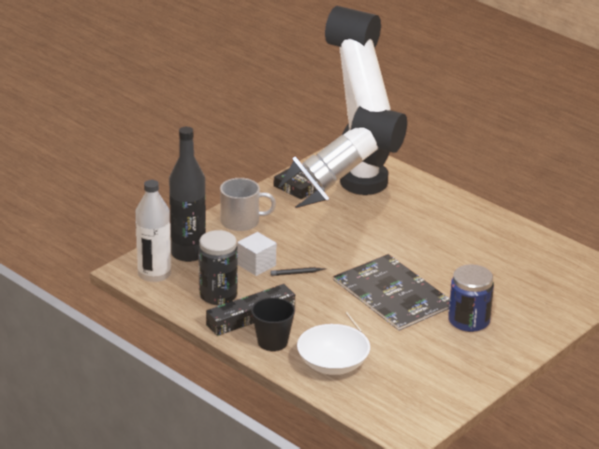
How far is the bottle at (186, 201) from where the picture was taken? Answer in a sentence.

The depth is 3.34 m.

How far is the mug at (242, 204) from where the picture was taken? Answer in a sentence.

The depth is 3.50 m.

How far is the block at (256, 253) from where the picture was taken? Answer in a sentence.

The depth is 3.36 m.

